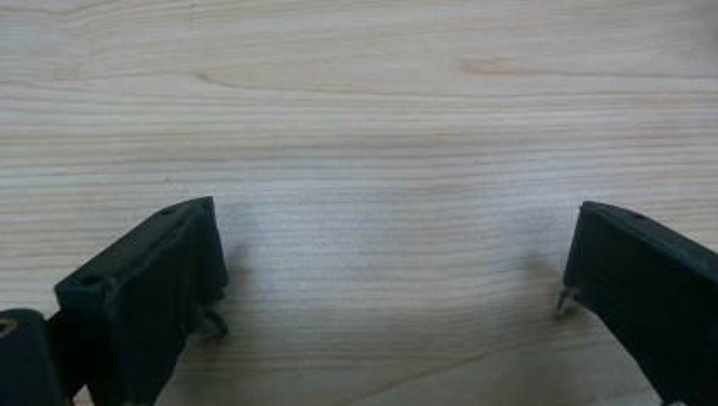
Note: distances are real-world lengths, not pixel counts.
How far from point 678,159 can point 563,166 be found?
3.8 centimetres

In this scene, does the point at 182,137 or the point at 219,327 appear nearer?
the point at 219,327

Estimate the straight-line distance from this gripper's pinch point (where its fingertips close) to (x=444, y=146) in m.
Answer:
0.031

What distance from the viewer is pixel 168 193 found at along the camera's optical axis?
0.110 m

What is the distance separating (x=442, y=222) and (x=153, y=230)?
0.242 feet

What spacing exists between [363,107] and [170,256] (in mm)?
78

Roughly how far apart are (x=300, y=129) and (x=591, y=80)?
10.3cm

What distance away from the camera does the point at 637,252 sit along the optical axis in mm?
67

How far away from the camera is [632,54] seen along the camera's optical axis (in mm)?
134

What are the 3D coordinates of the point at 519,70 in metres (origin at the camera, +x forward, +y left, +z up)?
(0.130, -0.057, 0.047)

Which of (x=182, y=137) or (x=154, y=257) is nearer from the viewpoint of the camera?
(x=154, y=257)

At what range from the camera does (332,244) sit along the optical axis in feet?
0.343

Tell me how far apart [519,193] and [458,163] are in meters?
0.020

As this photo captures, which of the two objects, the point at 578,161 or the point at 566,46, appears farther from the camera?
the point at 566,46

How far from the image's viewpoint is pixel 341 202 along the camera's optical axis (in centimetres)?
10.9

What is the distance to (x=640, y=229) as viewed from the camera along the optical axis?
67mm

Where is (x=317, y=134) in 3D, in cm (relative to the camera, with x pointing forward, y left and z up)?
(11.8, 1.3, 2.2)

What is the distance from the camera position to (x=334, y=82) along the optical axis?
0.127 meters

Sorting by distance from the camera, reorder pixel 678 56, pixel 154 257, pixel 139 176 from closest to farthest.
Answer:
pixel 154 257 → pixel 139 176 → pixel 678 56

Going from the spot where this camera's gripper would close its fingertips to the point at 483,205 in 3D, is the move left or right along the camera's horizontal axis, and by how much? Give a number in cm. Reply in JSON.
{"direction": "right", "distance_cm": 2.7}

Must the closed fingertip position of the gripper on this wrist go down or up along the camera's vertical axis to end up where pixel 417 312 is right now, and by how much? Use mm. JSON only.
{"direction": "down", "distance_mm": 21}

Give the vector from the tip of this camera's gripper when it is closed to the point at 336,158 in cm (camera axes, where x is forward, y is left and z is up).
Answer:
(0.1, 1.7, 2.2)

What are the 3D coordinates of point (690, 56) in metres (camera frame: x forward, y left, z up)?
(0.134, -0.121, 0.054)

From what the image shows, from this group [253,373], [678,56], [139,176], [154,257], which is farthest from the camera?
[678,56]

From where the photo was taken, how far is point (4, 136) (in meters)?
0.117

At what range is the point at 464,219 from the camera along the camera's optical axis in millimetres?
108

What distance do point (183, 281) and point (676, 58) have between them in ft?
0.579
